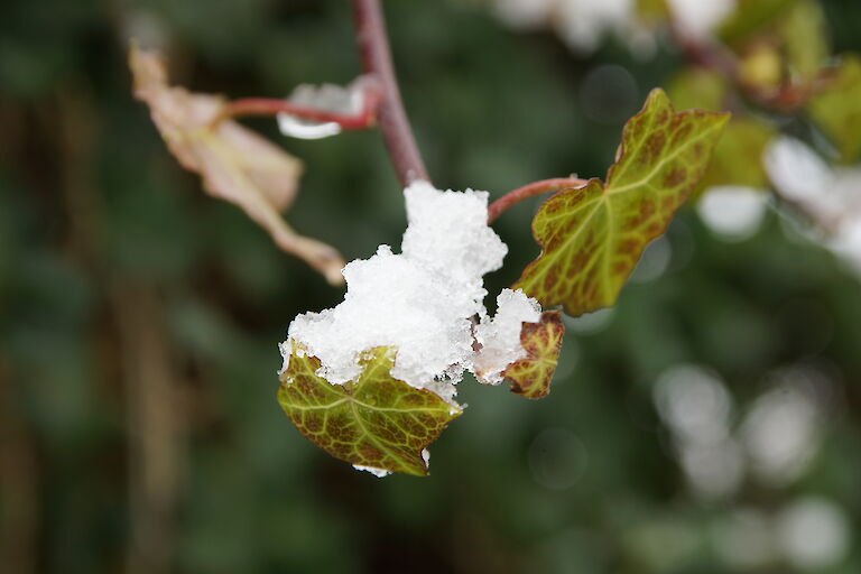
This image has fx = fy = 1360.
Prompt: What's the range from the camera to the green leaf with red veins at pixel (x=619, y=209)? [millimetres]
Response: 204 millimetres

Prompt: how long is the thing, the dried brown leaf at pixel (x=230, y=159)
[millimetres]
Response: 55 millimetres

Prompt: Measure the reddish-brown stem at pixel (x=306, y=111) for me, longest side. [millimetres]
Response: 26 millimetres

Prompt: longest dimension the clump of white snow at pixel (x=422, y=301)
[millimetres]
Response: 35 millimetres

